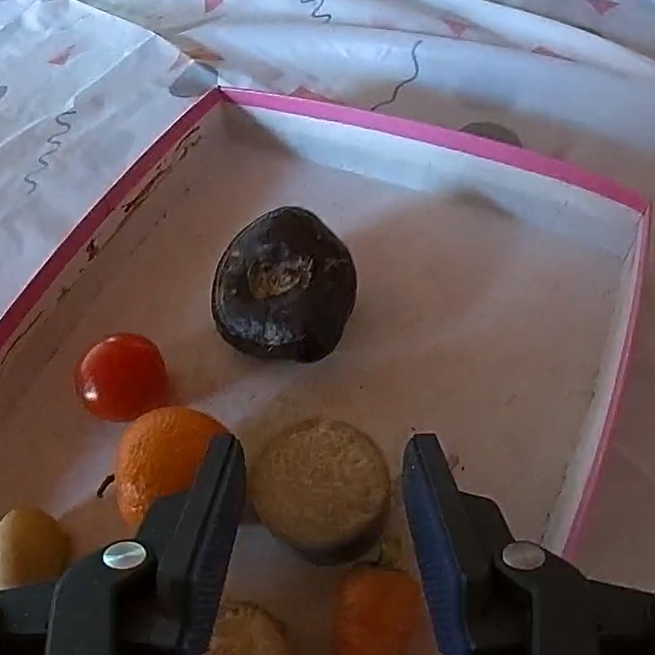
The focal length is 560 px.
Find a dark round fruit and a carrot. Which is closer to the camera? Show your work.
Dark round fruit: pixel (286, 274), depth ≈ 17.2 cm
Carrot: pixel (377, 607), depth ≈ 12.0 cm
Comparison: 12.0 < 17.2
Closer to the camera: carrot
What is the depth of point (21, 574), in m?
0.134
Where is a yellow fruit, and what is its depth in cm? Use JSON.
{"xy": [27, 549], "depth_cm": 13.6}
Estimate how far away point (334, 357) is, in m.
0.183
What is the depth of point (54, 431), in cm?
18.0
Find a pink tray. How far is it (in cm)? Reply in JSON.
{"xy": [498, 261], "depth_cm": 19.5}
